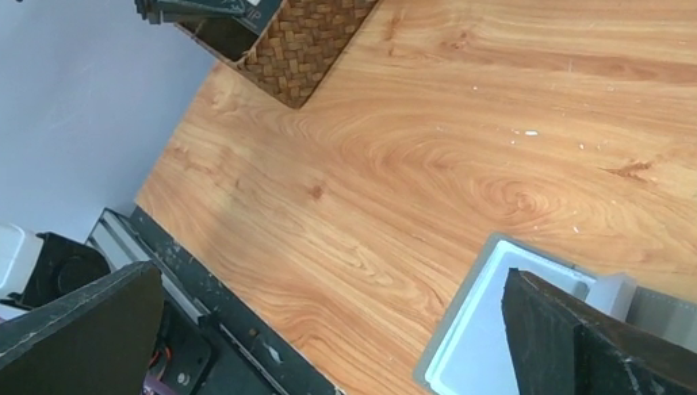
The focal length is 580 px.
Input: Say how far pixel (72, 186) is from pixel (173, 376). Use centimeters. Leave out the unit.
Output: 37.9
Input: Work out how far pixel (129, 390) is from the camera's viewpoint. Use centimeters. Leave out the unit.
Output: 12.7
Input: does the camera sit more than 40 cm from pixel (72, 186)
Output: Yes
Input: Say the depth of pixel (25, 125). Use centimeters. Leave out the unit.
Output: 72.5
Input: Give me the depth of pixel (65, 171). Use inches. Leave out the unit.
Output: 30.2
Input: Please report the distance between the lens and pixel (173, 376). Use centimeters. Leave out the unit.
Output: 52.1
